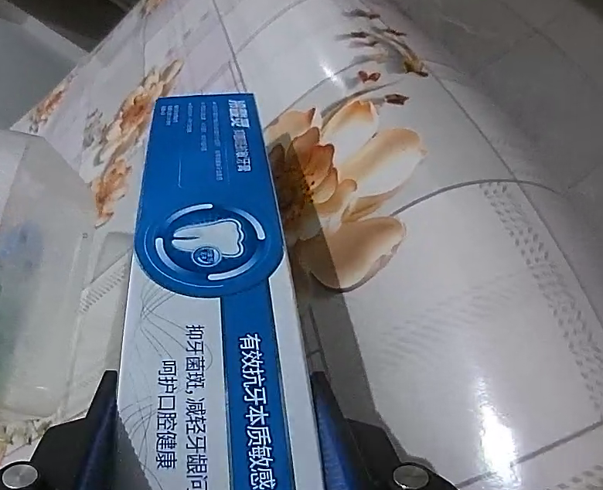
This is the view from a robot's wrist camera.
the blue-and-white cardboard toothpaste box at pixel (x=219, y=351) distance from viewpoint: 11.3 cm.
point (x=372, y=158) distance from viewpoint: 18.4 cm.
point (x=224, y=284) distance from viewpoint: 12.7 cm.
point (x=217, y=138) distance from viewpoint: 17.5 cm.
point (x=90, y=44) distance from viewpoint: 112.1 cm.
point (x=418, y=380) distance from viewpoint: 13.1 cm.
